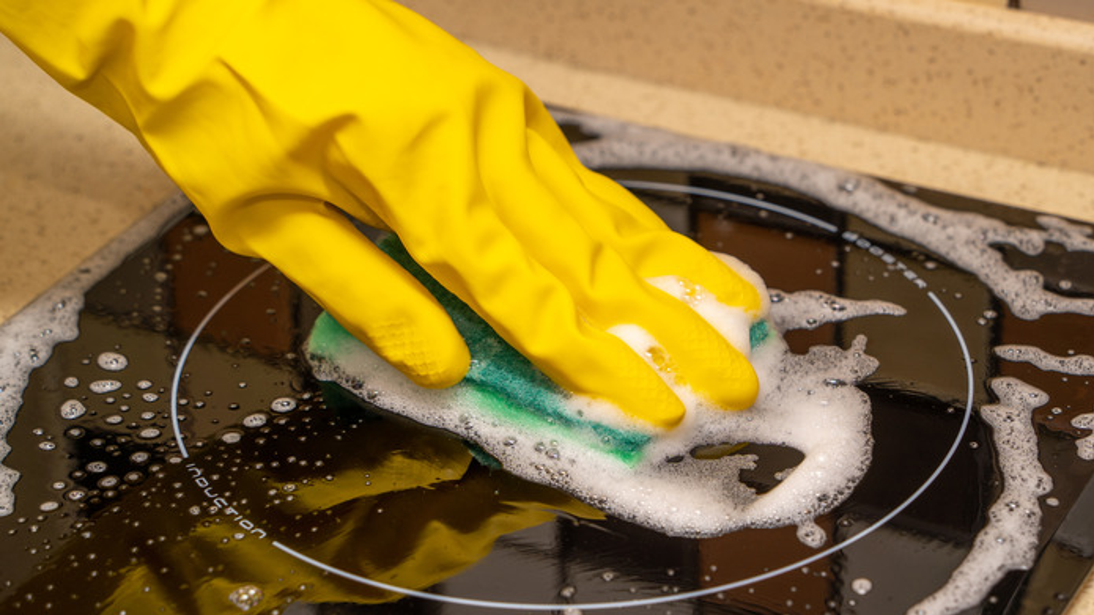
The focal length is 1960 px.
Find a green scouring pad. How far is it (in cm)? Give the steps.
Position in the image: (493, 373)
Opposite edges: (320, 316), (650, 436)
Size in the image = √((650 - 320)² + (436 - 316)²) = 351 px
True size ≈ 8.5 cm
Depth = focal length × true size / size in the image = 1960 × 8.5 / 351 = 47.5 cm
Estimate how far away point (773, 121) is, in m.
0.607
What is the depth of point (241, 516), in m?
0.448
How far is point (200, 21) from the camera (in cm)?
42.7
